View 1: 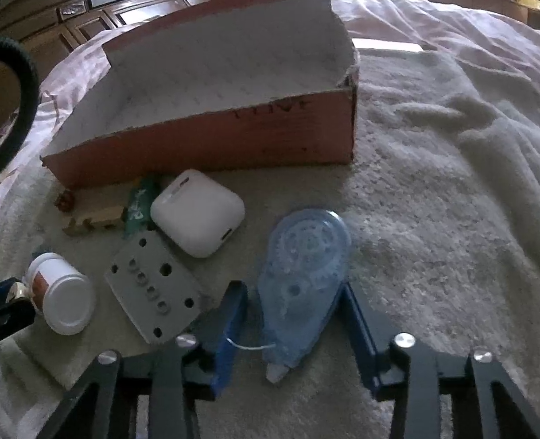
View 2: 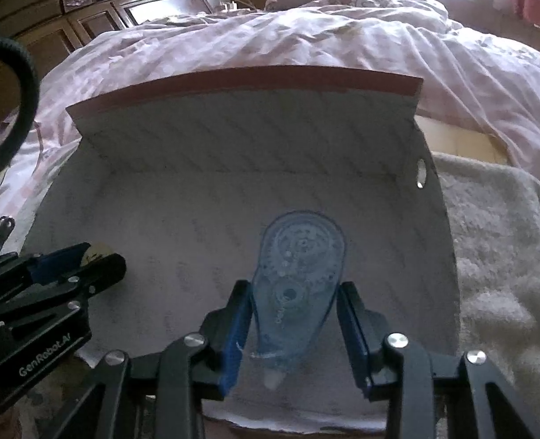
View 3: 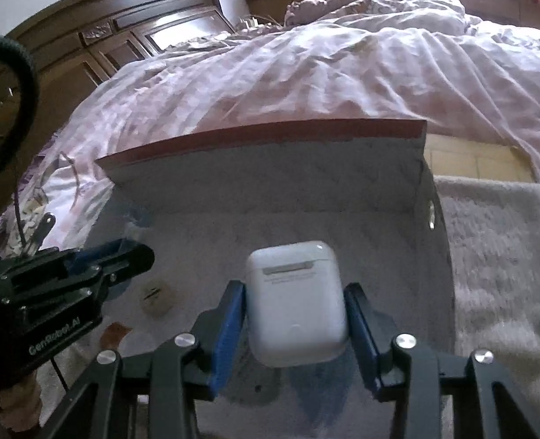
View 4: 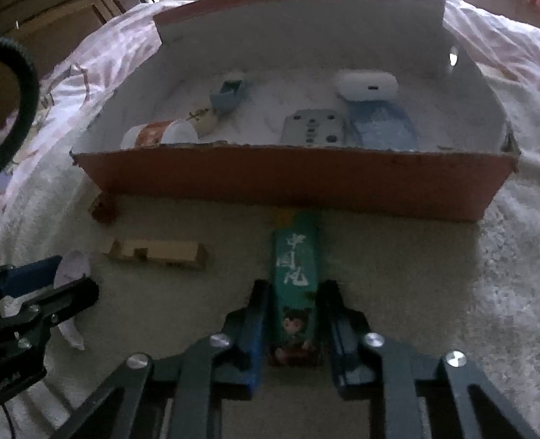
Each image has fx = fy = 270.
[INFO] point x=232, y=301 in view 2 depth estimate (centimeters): 10.2
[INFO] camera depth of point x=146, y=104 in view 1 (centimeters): 27.9
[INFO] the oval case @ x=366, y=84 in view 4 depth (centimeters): 15.3
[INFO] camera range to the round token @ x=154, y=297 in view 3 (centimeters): 20.2
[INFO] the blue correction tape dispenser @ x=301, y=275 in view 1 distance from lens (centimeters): 11.2
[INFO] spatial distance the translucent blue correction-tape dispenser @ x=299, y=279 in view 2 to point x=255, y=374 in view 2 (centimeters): 6.2
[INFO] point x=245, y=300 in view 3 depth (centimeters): 11.2
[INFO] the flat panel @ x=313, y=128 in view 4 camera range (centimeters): 17.1
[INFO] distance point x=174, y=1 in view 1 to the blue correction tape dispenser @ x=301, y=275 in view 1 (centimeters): 199.1
